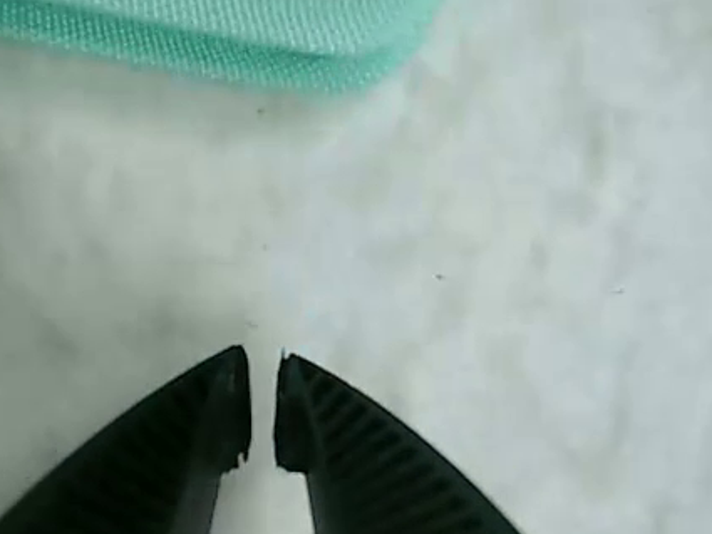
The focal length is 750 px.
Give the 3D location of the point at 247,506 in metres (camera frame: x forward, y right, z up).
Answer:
(0.160, -0.023, -0.052)

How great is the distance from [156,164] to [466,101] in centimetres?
7.5

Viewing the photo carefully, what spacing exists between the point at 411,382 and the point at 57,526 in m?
0.094

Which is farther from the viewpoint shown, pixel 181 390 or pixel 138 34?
pixel 138 34

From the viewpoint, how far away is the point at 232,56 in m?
0.169

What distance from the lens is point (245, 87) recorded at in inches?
6.79

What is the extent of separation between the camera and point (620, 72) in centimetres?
19.0

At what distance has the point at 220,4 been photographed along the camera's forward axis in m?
0.159

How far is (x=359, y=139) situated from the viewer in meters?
0.176

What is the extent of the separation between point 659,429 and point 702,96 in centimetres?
8.2

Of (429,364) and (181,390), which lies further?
(429,364)

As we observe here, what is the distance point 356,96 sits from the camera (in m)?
0.176

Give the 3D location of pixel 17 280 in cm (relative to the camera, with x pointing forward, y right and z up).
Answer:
(15.9, -7.3, -0.3)

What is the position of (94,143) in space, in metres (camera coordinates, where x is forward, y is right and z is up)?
(0.166, -0.058, 0.028)

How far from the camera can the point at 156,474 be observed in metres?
0.104

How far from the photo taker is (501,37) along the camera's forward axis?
0.187m

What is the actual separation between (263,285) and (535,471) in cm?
7.7

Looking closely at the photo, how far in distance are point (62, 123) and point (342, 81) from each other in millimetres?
63

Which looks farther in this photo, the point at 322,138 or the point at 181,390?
the point at 322,138

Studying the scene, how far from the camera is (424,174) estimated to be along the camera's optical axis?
17.9 centimetres

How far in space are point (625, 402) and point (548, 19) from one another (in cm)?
9.4
